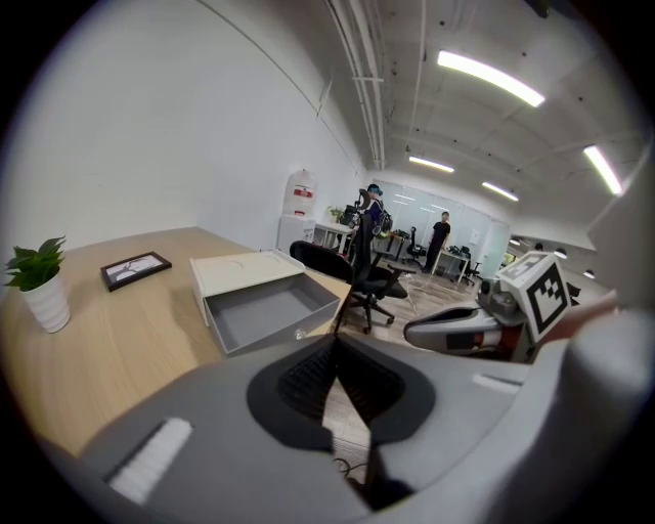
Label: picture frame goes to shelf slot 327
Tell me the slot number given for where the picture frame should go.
The picture frame should go to shelf slot 327.

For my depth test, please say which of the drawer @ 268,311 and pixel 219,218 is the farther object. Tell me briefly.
Pixel 219,218, it's more distant.

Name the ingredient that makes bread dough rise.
Yeast

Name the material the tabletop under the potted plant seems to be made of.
Light-coloured wood

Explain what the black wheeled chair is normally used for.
It is normally used for sitting on, such as when working at a desk.

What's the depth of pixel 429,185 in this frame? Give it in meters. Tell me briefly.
Pixel 429,185 sits about 3.89 metres away.

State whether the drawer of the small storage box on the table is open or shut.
Open

